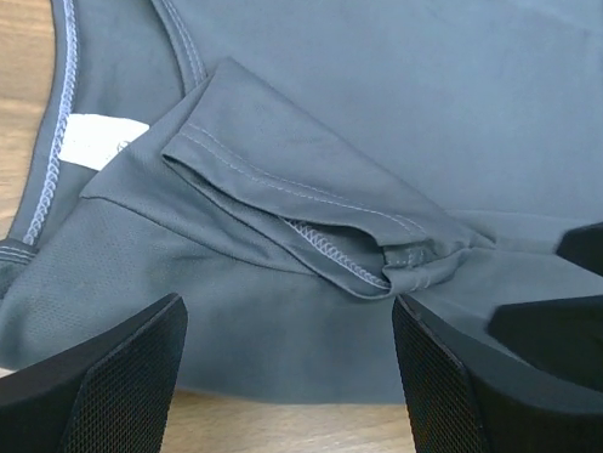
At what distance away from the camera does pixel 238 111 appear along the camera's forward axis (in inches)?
8.76

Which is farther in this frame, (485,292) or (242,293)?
(485,292)

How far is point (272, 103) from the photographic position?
0.752 feet

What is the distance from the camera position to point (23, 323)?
15.6 cm

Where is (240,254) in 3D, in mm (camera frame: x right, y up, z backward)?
(-25, -12, -200)

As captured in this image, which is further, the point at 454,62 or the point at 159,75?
the point at 454,62

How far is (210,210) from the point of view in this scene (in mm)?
205

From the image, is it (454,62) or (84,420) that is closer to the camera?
(84,420)

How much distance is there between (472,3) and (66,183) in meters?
0.26

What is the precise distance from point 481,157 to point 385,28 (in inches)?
3.55

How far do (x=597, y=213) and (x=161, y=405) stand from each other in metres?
0.28

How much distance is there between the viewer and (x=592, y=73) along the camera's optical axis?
0.32 metres

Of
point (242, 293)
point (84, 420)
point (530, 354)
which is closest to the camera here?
point (84, 420)

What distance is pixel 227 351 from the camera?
19.3cm

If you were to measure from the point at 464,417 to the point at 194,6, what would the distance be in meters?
0.22

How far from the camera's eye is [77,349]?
100 mm

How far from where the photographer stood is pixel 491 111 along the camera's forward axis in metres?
0.28

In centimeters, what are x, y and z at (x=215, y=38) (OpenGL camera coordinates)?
(-4.1, 9.0, -23.2)

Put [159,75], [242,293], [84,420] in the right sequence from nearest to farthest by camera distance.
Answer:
[84,420] → [242,293] → [159,75]

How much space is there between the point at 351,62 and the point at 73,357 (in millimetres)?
210

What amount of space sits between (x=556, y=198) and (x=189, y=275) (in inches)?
8.71

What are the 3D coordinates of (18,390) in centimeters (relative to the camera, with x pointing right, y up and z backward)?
(-4.6, -2.7, -7.6)

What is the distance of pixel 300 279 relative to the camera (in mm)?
211
